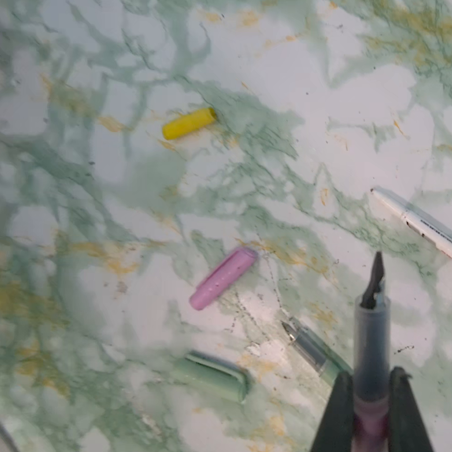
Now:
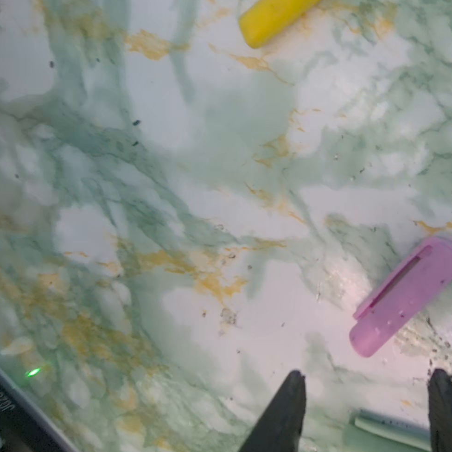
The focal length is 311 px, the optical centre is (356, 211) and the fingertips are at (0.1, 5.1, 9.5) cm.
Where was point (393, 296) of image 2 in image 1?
[215, 277]
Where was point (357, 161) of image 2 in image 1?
[212, 204]
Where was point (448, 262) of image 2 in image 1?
[244, 260]
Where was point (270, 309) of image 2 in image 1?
[149, 284]
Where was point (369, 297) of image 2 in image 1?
[205, 278]
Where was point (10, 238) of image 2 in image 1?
out of view
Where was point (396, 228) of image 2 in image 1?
[226, 241]
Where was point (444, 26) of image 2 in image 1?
[259, 149]
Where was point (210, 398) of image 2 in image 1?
[95, 345]
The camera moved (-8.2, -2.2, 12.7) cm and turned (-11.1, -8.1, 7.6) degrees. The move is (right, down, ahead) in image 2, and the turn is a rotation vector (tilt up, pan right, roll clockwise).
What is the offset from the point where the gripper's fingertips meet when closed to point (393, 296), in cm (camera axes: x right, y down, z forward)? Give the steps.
Match in image 1: (215, 277)
Lens distortion: small
With the camera's turn undone = (215, 277) rotated by (11.1, 8.1, -7.6) degrees = (273, 228)
Disparity in x = 273 - 393 = -120 px
Pixels from centre = 273 - 356 = -83 px
Depth = (focal length · move right - pixels from centre · move ahead) / disparity = (311 · (-8.2) - (-83) · 12.7) / (-120) = (-2550.2 - (-1054.1)) / (-120) = -1496.1 / (-120) = 12.5 cm
Right of the camera ≈ 1.5 cm
Down from the camera ≈ 3.2 cm
From the fingertips = (right, down, depth) - fingertips = (1.5, 3.2, 12.5) - (0.1, 5.1, 9.5) = (1.4, -1.9, 3.0) cm
Is that point where the fingertips would close? no
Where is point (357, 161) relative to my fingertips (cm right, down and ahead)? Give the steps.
Match in image 1: (212, 204)
Lens distortion: small
With the camera's turn undone = (212, 204) rotated by (11.1, 8.1, -7.6) degrees = (257, 161)
Disparity in x = 257 - 357 = -100 px
Pixels from centre = 257 - 356 = -99 px
Depth = (focal length · move right - pixels from centre · move ahead) / disparity = (311 · (-8.2) - (-99) · 12.7) / (-100) = (-2550.2 - (-1257.3)) / (-100) = -1292.9 / (-100) = 12.9 cm
Right of the camera = (x - centre x) · depth / focal length = (357 - 356) · 12.9 / 311 = 0.0 cm
Down from the camera = (y - centre y) · depth / focal length = (161 - 211) · 12.9 / 311 = -2.1 cm
From the fingertips = (right, down, depth) - fingertips = (0.0, -2.1, 12.9) - (0.1, 5.1, 9.5) = (-0.1, -7.2, 3.4) cm
Is that point where the fingertips would close? no
